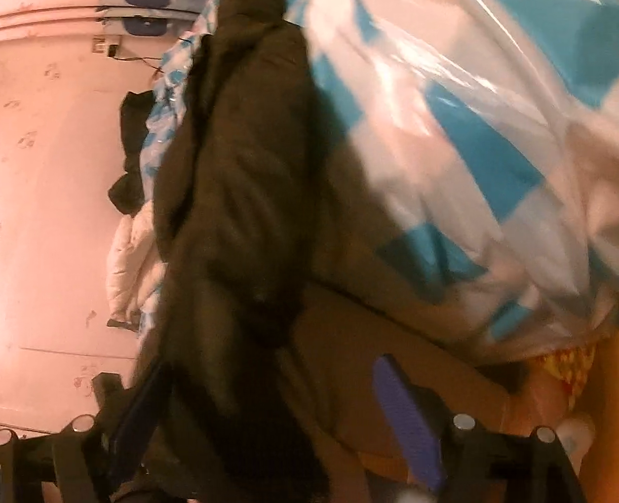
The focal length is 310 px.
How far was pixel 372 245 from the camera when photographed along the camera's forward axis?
0.175 meters

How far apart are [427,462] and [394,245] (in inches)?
4.57

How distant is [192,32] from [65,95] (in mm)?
869

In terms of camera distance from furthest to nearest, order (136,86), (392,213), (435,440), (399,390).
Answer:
(136,86), (392,213), (399,390), (435,440)

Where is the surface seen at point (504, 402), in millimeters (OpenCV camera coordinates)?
(227, 161, 274)

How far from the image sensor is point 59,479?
0.038m

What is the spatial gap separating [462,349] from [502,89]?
0.767ft

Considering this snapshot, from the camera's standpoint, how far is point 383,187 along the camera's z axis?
14.4cm

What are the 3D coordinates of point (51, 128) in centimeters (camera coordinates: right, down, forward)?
(-121.3, -64.5, 104.3)

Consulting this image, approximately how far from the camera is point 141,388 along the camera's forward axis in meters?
0.083

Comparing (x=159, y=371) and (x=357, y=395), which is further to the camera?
(x=357, y=395)

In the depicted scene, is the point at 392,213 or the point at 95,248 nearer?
the point at 392,213

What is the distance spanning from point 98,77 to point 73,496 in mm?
1814

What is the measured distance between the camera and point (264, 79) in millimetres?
152

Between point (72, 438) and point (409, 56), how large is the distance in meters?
0.170

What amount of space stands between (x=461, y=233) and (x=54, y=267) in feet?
4.120

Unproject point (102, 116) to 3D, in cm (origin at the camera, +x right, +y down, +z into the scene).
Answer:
(-98.5, -70.1, 119.0)

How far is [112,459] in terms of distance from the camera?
0.054m

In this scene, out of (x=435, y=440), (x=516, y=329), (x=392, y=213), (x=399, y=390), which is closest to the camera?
(x=435, y=440)

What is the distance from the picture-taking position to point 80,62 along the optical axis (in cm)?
104.6

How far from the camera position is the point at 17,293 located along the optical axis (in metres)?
0.769

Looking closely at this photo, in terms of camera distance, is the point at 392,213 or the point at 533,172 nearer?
the point at 533,172

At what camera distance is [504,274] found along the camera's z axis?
5.54 inches
